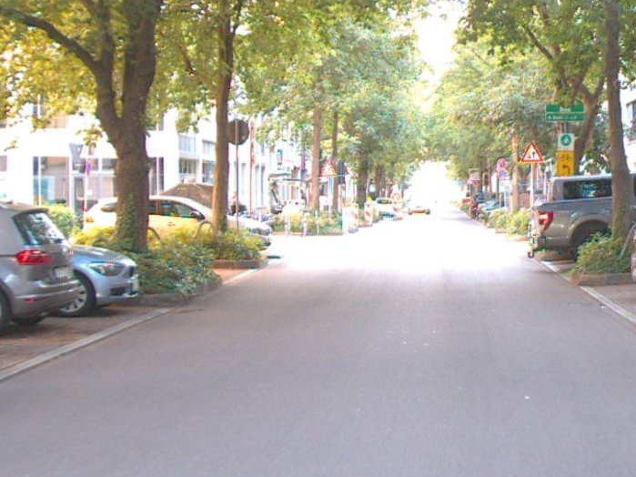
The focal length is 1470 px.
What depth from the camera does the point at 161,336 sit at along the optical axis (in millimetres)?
17872

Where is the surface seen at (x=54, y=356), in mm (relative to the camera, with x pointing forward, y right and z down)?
(15863, -2726, 1166)

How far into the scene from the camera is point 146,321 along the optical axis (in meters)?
20.4

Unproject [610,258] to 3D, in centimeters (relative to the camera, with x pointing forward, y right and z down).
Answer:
(2655, 535, 35)

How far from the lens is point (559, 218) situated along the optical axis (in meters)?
31.2

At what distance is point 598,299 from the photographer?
2250cm

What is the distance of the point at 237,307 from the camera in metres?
22.5

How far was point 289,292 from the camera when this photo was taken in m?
25.2

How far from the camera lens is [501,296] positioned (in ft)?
76.7

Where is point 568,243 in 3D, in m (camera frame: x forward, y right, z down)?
(31.23, 5.37, 0.11)

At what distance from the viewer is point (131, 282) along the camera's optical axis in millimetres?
21280

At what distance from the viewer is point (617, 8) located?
24.9 m
